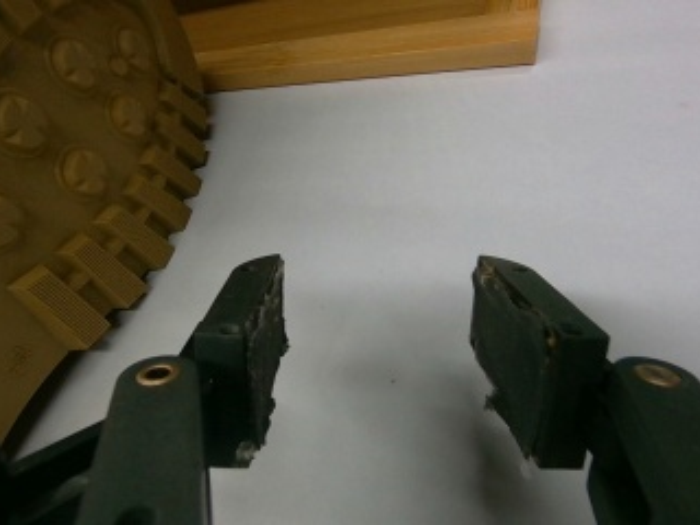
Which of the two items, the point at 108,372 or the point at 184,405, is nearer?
the point at 184,405

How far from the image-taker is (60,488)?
60 millimetres

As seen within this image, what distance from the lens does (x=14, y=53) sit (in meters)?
0.12

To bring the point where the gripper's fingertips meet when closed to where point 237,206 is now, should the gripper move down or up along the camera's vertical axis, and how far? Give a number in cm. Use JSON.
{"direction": "up", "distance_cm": 2.8}

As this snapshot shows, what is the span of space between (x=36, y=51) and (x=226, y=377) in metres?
0.12

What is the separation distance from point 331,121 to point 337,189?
39mm

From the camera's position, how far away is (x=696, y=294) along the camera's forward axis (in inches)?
4.52

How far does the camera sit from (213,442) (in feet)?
0.24

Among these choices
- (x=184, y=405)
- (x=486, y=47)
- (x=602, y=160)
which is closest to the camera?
(x=184, y=405)

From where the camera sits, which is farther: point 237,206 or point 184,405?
point 237,206

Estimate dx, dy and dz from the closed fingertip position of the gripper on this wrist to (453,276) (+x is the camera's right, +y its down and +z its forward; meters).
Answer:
(0.024, -0.002, 0.024)

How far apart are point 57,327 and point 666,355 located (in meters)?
0.16

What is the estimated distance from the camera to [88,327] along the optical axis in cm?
14.6

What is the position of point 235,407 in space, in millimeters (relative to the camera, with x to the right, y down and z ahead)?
(-18, 22, 72)

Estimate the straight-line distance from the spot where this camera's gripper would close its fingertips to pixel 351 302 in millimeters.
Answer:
30

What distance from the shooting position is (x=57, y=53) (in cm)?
13.1

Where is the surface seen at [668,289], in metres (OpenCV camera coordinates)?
(0.078, 0.007, 0.117)

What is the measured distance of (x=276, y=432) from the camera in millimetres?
125

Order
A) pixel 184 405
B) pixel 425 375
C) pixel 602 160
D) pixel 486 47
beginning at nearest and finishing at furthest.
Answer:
pixel 184 405 < pixel 425 375 < pixel 602 160 < pixel 486 47

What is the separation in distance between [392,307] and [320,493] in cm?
5.2

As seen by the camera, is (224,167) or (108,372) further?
(224,167)

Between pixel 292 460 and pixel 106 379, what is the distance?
2.87 inches

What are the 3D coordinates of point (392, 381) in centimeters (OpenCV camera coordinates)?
(1.1, 3.1, 12.4)

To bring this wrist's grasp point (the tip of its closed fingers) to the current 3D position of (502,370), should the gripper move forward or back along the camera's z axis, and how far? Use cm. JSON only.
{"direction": "back", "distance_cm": 2.8}

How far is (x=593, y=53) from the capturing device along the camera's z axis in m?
0.17

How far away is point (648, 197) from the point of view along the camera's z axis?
133mm

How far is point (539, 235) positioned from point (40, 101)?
0.472 ft
